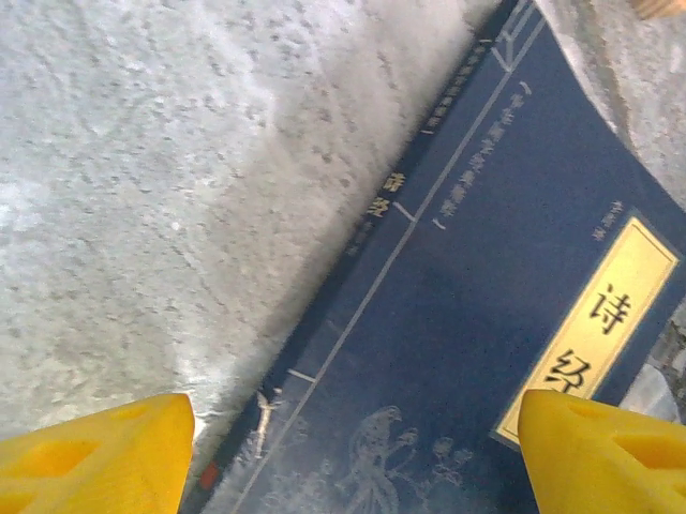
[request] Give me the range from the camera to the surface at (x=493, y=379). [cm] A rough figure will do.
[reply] 14 centimetres
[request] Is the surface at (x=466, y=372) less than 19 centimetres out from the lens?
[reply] yes
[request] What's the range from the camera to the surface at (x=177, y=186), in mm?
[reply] 91 millimetres
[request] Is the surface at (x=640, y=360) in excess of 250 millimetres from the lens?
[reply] no
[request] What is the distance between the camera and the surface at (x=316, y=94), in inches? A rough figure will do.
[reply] 4 inches
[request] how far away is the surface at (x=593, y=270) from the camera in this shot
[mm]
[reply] 146 millimetres
